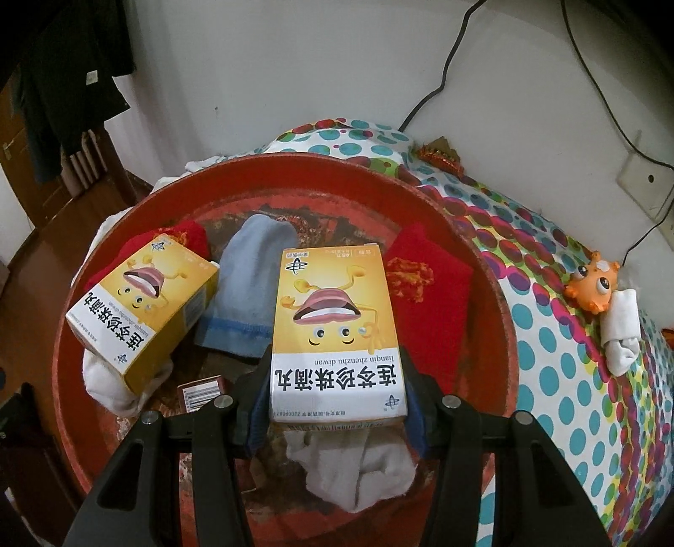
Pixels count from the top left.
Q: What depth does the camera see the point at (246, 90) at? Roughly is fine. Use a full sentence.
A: From the viewpoint of this photo, the point at (246, 90) is 0.38 m away.
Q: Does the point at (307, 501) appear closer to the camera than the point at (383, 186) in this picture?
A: Yes.
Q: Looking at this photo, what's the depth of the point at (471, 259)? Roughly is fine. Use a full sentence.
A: The distance from the camera to the point at (471, 259) is 0.16 m.
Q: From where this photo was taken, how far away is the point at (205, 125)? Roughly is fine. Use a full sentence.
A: From the viewpoint of this photo, the point at (205, 125) is 0.51 m away.
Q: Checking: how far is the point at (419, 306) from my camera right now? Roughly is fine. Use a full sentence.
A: From the look of it, the point at (419, 306) is 0.13 m from the camera.
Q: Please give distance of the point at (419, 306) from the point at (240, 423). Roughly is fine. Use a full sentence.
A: Taking depth into account, the point at (419, 306) and the point at (240, 423) are 0.10 m apart.
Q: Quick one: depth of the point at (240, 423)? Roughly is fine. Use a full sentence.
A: From the viewpoint of this photo, the point at (240, 423) is 0.07 m away.
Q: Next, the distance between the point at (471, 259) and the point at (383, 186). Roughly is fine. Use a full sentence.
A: The distance from the point at (471, 259) to the point at (383, 186) is 0.10 m.
